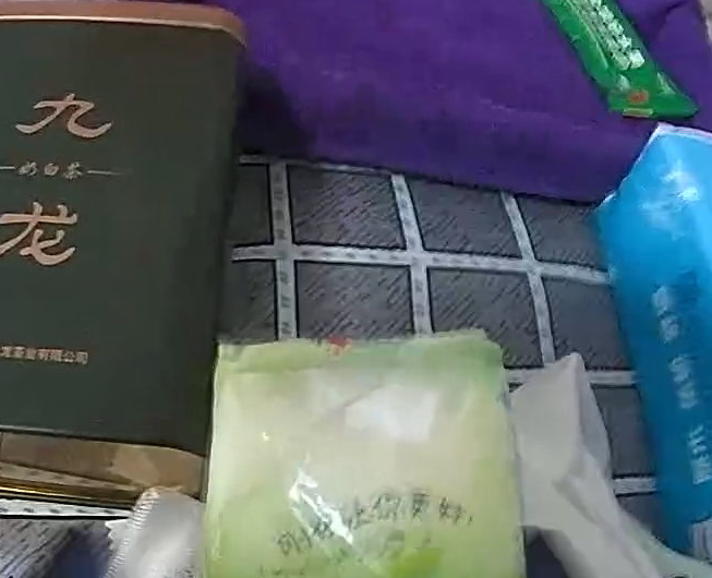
Which has more distance from the camera: pixel (254, 178) or pixel (258, 525)?
Answer:
pixel (254, 178)
Which has more distance from the camera: pixel (385, 22) or pixel (118, 13)?
Answer:
pixel (385, 22)
Which has more distance from the camera: pixel (333, 219) or pixel (442, 38)?
Answer:
pixel (442, 38)
distance from camera to pixel (118, 86)?
Answer:
around 0.143 metres
Distance, pixel (385, 22) to pixel (442, 38)?
Answer:
around 0.025 metres
